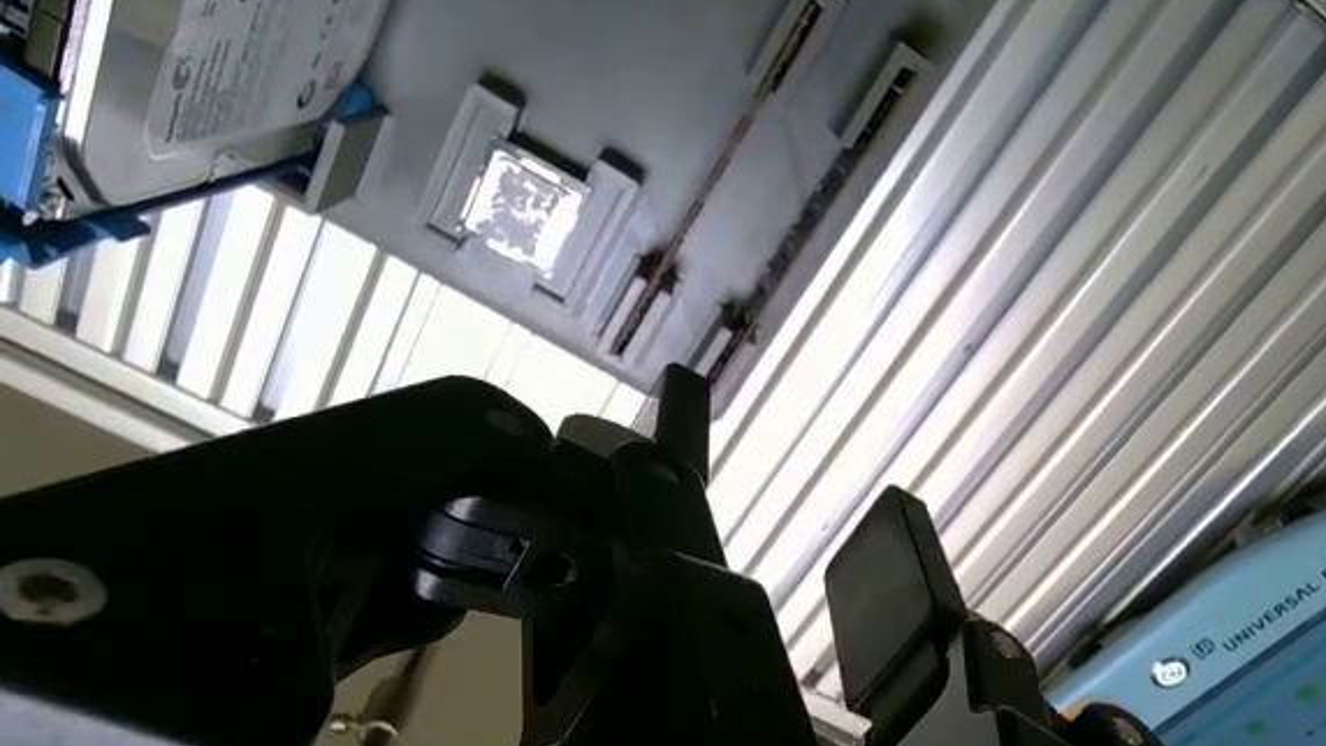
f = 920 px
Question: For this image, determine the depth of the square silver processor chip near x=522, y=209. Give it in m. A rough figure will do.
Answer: 0.32

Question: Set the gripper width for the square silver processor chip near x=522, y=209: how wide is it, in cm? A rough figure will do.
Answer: 4

